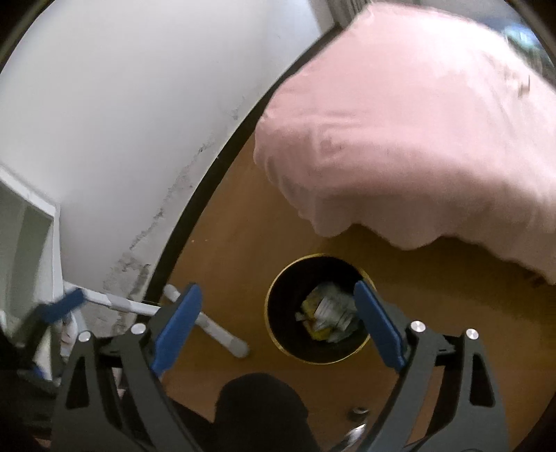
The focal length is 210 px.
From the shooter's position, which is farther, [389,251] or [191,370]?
[191,370]

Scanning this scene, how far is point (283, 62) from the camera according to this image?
114.6cm

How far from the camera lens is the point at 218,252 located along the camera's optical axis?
2.844 ft

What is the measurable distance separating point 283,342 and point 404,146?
0.45 meters

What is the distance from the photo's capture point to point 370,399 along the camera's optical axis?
1.466 feet

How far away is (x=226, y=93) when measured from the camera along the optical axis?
2.977 feet

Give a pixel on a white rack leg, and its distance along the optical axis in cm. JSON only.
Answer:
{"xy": [222, 335], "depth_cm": 68.2}

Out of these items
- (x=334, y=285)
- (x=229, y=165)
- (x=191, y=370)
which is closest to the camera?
(x=334, y=285)

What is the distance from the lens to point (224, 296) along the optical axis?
0.77 meters

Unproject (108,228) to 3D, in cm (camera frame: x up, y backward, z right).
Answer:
(0.0, -63.5, -66.3)

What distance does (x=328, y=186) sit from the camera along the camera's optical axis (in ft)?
1.19

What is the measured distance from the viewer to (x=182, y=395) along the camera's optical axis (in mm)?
642

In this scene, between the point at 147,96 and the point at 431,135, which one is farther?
the point at 147,96

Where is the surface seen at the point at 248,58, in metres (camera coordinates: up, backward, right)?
(0.959, -0.917, -0.172)

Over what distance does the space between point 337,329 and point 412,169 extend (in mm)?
445

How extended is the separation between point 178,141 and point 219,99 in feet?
1.02

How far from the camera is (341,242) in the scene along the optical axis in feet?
2.26

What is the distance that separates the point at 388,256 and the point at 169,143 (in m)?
0.94
